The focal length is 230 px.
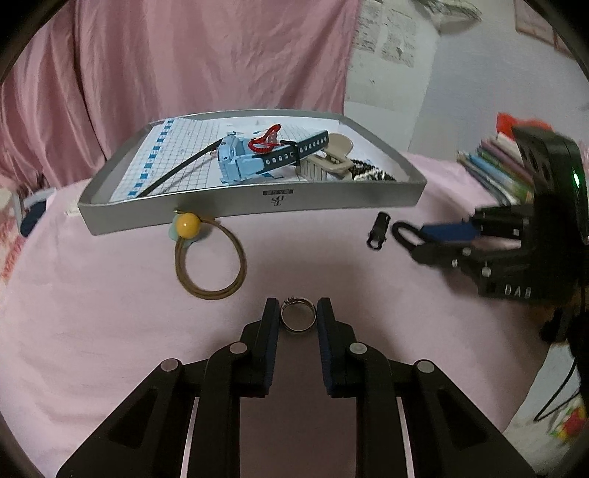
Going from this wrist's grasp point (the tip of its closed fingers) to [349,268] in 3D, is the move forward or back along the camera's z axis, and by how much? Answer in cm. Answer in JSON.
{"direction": "forward", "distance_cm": 2.7}

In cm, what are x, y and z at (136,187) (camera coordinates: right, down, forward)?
(-17.4, -6.6, 19.5)

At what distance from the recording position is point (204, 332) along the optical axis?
113mm

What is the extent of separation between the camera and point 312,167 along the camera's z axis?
21.0 centimetres

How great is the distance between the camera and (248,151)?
183 millimetres

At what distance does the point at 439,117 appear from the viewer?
2.547 feet

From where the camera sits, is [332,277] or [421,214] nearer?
[332,277]

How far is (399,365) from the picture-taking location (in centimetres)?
7.0

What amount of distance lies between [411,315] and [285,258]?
9.7cm

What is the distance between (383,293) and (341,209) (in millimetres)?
91

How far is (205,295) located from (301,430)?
9.4 cm

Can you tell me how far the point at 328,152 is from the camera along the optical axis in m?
0.219

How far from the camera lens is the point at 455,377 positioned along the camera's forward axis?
0.101 meters

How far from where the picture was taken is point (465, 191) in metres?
0.289

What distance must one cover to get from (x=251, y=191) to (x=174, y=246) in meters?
0.071

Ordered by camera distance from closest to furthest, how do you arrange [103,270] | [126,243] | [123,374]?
[123,374] → [103,270] → [126,243]

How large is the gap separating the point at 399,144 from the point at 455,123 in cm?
33.6

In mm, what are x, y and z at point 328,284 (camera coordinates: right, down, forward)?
(21, 24, 146)

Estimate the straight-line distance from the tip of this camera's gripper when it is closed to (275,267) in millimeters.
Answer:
33

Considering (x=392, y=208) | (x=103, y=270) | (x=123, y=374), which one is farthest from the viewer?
(x=392, y=208)

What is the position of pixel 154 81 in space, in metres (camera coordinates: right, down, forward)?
(-0.461, -0.544, 0.472)

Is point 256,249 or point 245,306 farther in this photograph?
point 256,249

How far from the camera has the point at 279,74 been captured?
1.862 feet

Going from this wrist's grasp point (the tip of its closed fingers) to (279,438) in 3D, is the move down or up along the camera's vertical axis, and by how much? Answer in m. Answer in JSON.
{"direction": "down", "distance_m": 0.056}

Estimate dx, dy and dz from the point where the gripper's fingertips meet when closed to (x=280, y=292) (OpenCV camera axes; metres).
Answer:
(-0.009, -0.007, 0.007)
